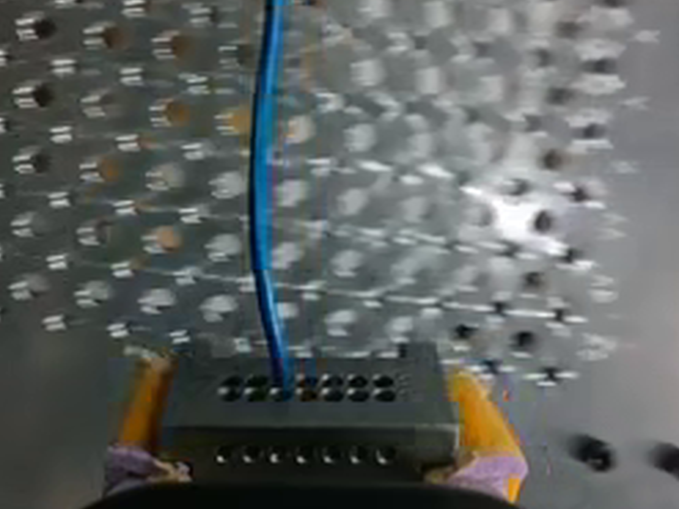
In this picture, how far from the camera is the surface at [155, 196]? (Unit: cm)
25.7
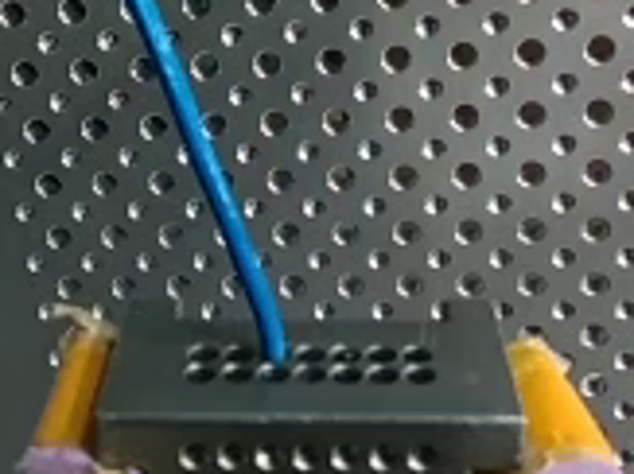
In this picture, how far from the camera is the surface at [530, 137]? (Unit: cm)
36.2
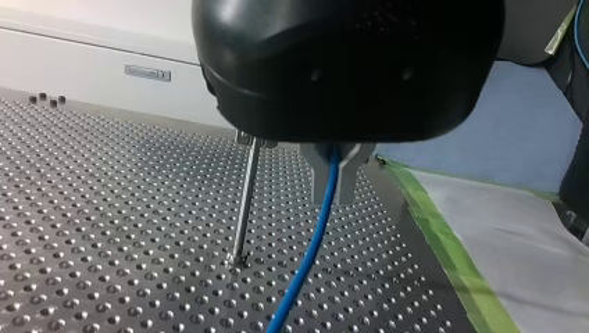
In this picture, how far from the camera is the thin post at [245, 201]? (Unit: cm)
33.6
